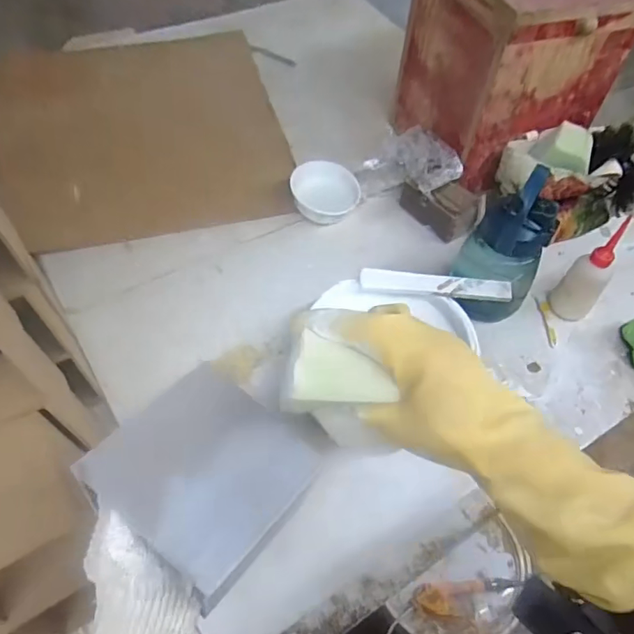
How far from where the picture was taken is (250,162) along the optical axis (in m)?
0.986

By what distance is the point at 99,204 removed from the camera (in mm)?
902

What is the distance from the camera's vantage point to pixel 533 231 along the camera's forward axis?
65.5 centimetres

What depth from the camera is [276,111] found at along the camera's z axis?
108.2cm

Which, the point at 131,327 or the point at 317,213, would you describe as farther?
the point at 317,213

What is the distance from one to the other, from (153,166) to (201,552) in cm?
83.5

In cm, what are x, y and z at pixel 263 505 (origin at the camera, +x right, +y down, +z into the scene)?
(-3.2, 11.6, 30.3)

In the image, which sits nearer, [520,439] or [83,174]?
[520,439]

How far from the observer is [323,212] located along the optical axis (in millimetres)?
853

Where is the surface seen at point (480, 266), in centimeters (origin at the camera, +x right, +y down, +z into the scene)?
(23.7, -7.2, 73.0)

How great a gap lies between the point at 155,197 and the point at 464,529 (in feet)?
2.438

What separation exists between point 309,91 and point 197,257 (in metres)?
0.505

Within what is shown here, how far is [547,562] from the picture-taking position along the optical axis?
0.952 ft

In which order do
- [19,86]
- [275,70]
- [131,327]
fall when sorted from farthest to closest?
[275,70] → [19,86] → [131,327]

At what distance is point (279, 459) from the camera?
12.52 inches

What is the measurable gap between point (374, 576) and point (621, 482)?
33.7 centimetres

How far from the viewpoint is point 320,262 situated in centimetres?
83.2

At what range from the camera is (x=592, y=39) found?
744 mm

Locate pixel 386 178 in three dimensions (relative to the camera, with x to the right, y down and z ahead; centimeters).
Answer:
(12.9, -24.8, 94.5)

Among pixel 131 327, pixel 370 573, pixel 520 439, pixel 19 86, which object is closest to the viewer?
pixel 520 439

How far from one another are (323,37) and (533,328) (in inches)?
35.04

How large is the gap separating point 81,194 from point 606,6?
855mm

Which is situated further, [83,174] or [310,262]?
[83,174]
